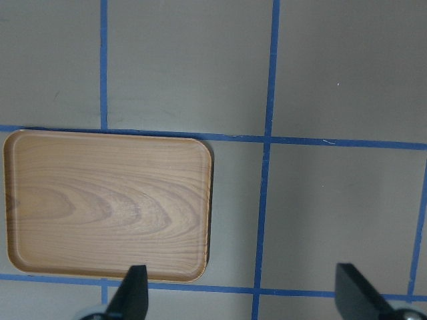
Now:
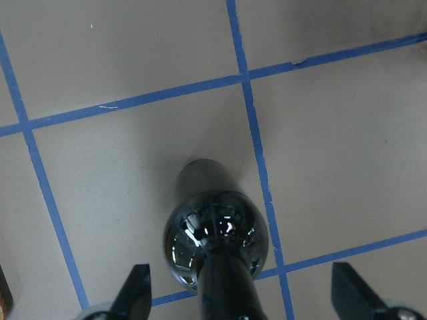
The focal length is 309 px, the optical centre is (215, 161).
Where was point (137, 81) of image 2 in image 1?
[355, 130]
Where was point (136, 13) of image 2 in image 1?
[371, 83]
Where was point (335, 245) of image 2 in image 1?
out of view
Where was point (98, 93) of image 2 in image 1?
[325, 131]
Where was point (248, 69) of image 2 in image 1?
out of view
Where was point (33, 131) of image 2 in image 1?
[271, 144]
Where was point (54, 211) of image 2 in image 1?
[263, 205]
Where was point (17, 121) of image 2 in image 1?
[263, 135]
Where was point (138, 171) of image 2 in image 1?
[332, 193]
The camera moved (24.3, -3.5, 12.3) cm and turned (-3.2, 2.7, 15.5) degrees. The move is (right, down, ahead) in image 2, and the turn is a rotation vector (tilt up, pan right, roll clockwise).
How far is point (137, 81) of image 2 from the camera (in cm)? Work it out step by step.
Same point in image 1: (355, 130)
Lens distortion: small
Without the rotation = (355, 130) rotated by (3.2, -2.7, -15.5) degrees = (324, 79)
Shift in x = 324 − 137 = 187 px
Pixels from centre = 324 − 215 = 109 px
Depth = (focal length × move right − pixels from centre × move ahead) ÷ shift = (309 × 24.3 − 109 × 12.3) ÷ 187 = (7508.7 − 1340.7) ÷ 187 = 6168 ÷ 187 = 33.0 cm
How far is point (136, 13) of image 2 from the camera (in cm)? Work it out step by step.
Same point in image 1: (371, 83)
Lens distortion: small
Without the rotation = (371, 83) rotated by (3.2, -2.7, -15.5) degrees = (328, 29)
Shift in x = 328 − 136 = 192 px
Pixels from centre = 328 − 215 = 113 px
Depth = (focal length × move right − pixels from centre × move ahead) ÷ shift = (309 × 24.3 − 113 × 12.3) ÷ 192 = (7508.7 − 1389.9) ÷ 192 = 6118.8 ÷ 192 = 31.9 cm
